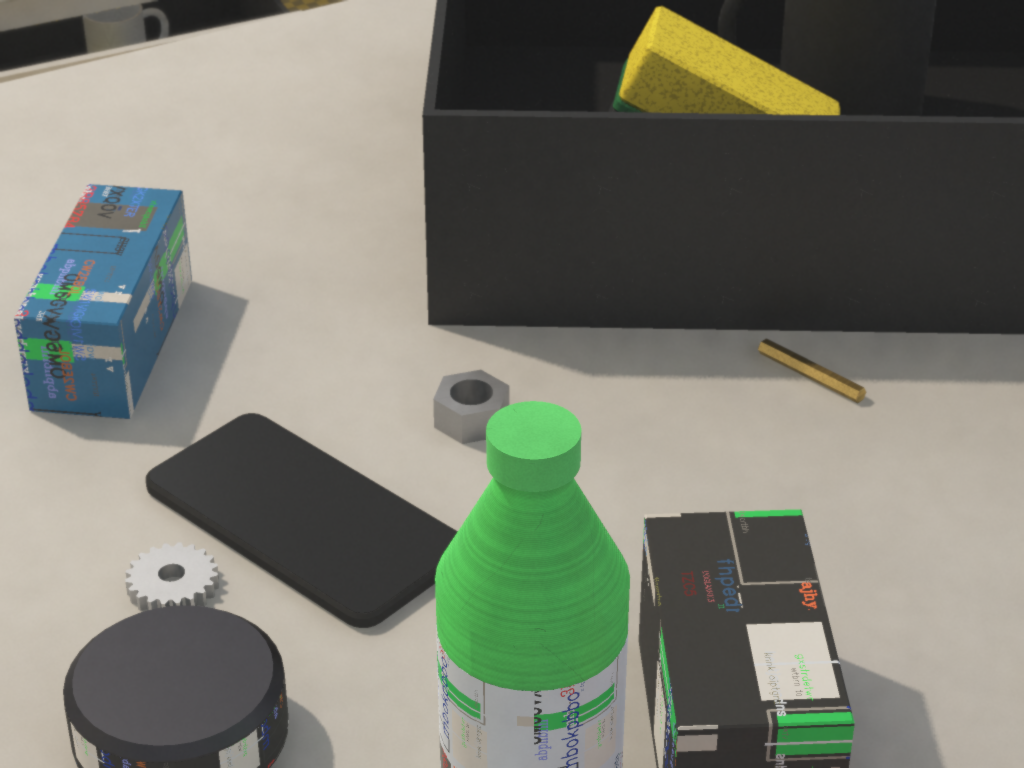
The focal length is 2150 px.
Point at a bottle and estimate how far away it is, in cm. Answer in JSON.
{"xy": [532, 610], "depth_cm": 68.6}
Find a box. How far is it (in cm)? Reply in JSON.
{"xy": [104, 301], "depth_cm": 100.0}
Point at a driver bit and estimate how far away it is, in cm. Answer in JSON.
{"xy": [812, 370], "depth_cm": 103.9}
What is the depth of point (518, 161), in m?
1.023
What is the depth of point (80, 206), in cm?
106.7
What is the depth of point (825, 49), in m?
1.176
